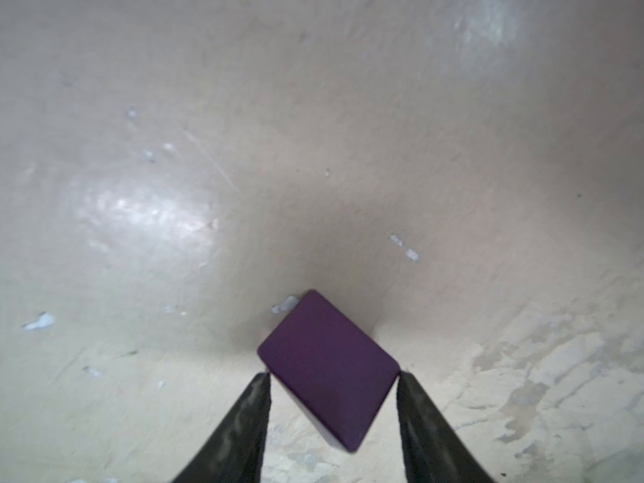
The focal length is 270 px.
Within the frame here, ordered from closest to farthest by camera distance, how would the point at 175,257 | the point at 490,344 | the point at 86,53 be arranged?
1. the point at 86,53
2. the point at 175,257
3. the point at 490,344

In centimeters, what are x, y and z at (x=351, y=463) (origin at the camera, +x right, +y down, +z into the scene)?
(1.7, 11.2, 14.9)

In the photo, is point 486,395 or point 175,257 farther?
point 486,395

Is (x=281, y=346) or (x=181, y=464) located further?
(x=181, y=464)

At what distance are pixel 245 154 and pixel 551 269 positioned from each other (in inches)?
5.32

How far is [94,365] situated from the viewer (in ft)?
0.341

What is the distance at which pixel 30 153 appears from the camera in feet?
0.251

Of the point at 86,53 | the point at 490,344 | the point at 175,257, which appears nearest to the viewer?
the point at 86,53

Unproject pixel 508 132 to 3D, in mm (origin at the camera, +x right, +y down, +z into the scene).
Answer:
(65, -35, 91)

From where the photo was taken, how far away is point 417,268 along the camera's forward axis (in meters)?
0.107

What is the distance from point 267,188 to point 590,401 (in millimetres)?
224

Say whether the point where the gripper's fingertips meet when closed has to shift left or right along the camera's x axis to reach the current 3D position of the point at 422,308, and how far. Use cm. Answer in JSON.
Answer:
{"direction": "right", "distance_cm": 4.0}

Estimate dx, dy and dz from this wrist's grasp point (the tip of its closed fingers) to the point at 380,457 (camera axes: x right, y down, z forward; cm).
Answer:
(2.9, 6.2, 5.5)

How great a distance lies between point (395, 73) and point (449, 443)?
0.308ft

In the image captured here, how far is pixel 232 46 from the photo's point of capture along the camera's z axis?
0.073m

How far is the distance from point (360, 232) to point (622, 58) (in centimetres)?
10.4

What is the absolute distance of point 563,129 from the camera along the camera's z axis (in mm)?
93

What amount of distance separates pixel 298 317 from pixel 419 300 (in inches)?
2.05

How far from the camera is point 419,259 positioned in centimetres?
10.6

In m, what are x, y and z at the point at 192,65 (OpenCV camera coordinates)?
(-0.034, -0.044, 0.073)

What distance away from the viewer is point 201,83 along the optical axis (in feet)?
0.247

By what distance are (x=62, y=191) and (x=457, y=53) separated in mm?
122

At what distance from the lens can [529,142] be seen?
0.307 feet

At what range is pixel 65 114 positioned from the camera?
0.074 metres

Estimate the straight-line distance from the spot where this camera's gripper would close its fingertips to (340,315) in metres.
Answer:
0.025

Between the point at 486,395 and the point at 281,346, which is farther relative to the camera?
the point at 486,395

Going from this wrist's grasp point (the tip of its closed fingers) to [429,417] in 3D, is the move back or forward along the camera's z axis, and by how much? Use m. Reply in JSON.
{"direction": "back", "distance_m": 0.023}
